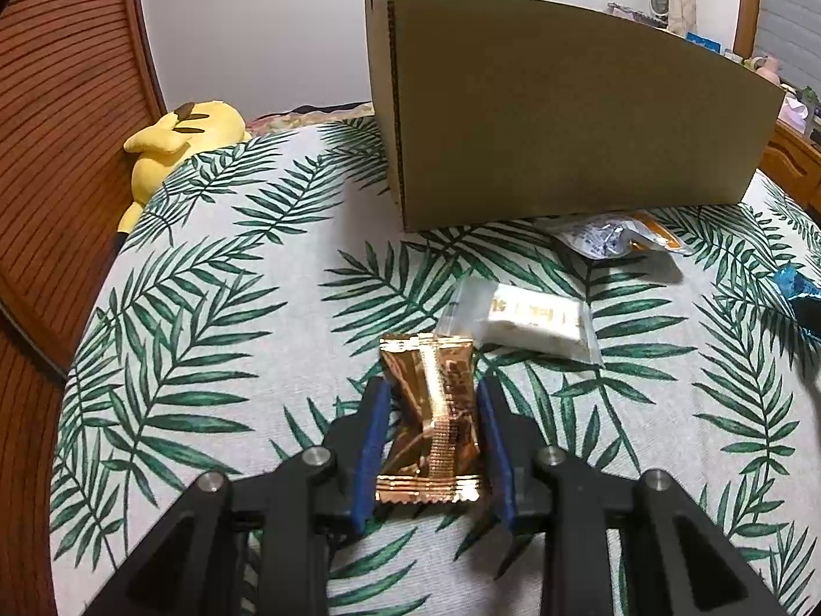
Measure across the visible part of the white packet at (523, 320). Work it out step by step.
True size ≈ 2.5 cm
Endpoints: (518, 347), (531, 289)
Size in pixels = sqrt((531 - 518)^2 + (347 - 289)^2) = 59 px
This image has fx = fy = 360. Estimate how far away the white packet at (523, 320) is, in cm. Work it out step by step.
Depth = focal length * true size / size in pixels = 360 * 2.5 / 59 = 15.3 cm
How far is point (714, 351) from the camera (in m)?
0.139
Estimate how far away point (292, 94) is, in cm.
159.2
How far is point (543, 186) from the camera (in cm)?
18.7
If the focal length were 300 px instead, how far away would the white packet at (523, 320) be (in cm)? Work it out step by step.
Depth = focal length * true size / size in pixels = 300 * 2.5 / 59 = 12.7 cm
